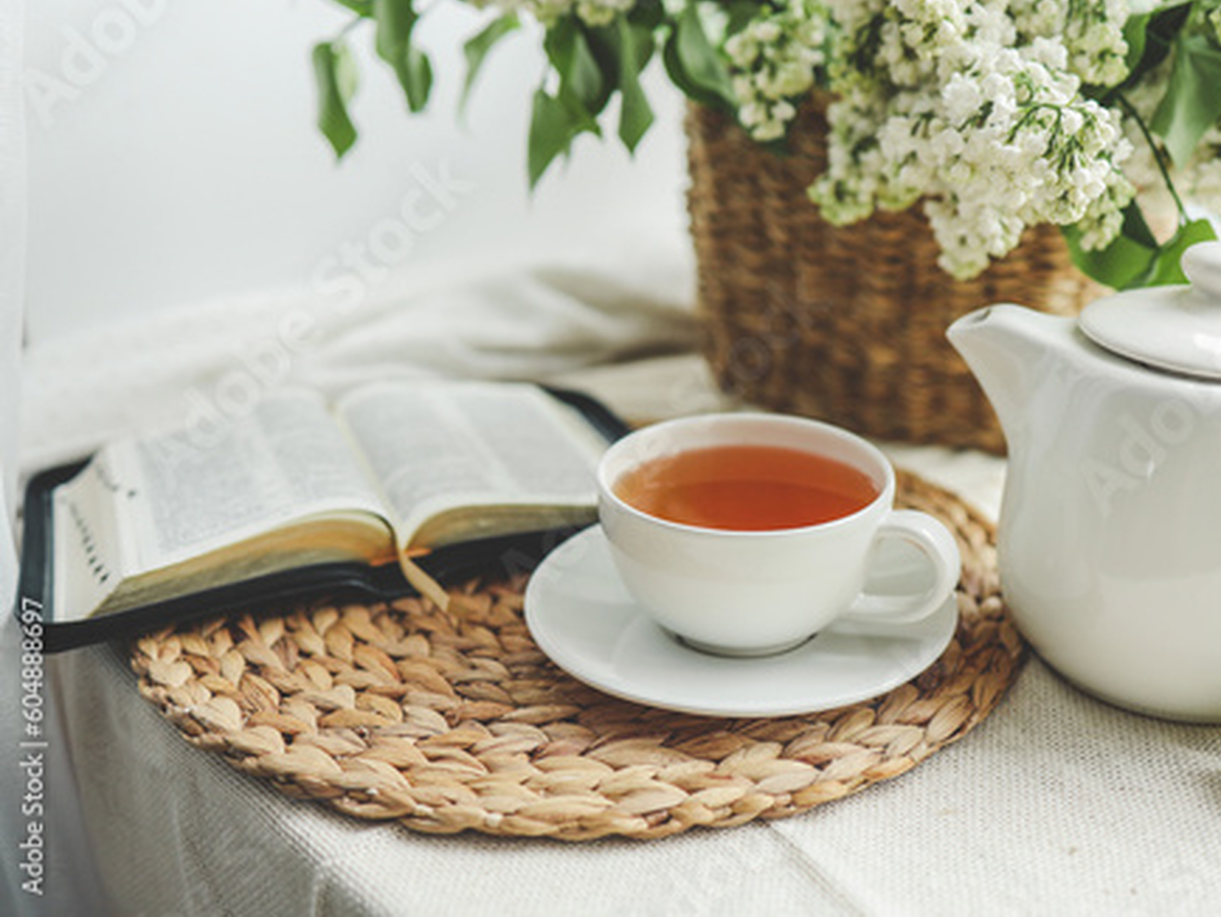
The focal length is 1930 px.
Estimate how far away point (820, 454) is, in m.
0.749
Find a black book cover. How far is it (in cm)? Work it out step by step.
Position in the image: (285, 580)
Opposite edges: (15, 603), (578, 524)
Size in the image = √((578 - 15)² + (603 - 524)²) = 569 px
True size ≈ 22.5 cm
Distance from the camera = focal length × true size / size in the image = 1930 × 22.5 / 569 = 76.3 cm
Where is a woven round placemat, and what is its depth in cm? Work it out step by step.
Position in the image: (547, 727)
Opposite edges: (142, 693), (1002, 693)
Size in the image = 1002 - 142 = 860 px
True size ≈ 30.9 cm
Distance from the camera = focal length × true size / size in the image = 1930 × 30.9 / 860 = 69.3 cm
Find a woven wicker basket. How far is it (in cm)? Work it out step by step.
Position in the image: (845, 293)
Opposite edges: (690, 203), (1000, 428)
Size in the image = √((1000 - 690)² + (428 - 203)²) = 383 px
True size ≈ 18.0 cm
Distance from the camera = focal length × true size / size in the image = 1930 × 18.0 / 383 = 90.7 cm
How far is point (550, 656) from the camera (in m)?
0.709
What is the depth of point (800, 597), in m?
0.687
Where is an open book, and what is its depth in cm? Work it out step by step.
Position in the image: (313, 502)
Opposite edges: (26, 558), (623, 428)
Size in the image = √((623 - 26)² + (558 - 428)²) = 611 px
True size ≈ 25.4 cm
Distance from the camera = focal length × true size / size in the image = 1930 × 25.4 / 611 = 80.2 cm
